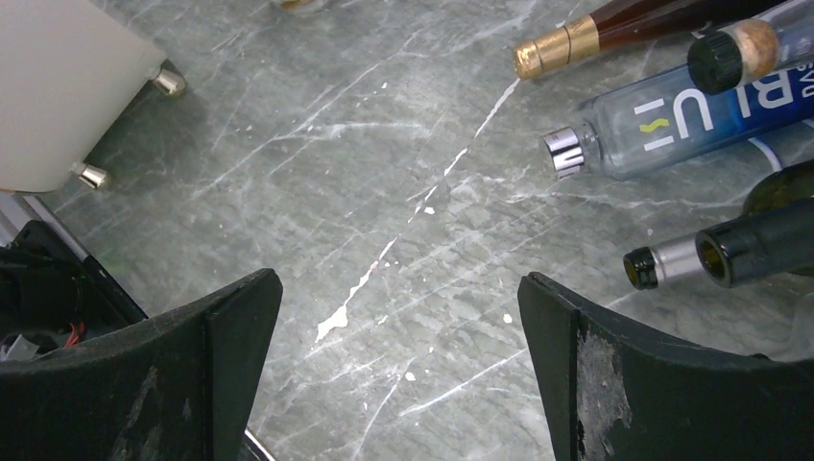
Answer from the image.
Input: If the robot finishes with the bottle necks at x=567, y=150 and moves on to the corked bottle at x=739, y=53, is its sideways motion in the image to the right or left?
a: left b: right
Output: b
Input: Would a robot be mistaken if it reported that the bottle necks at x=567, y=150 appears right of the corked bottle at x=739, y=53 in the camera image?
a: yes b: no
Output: a
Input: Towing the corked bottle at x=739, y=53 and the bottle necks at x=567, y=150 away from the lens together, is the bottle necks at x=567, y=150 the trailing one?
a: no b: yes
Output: a
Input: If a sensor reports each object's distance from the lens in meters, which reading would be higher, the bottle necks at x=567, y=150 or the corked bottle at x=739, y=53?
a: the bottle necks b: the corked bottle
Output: a
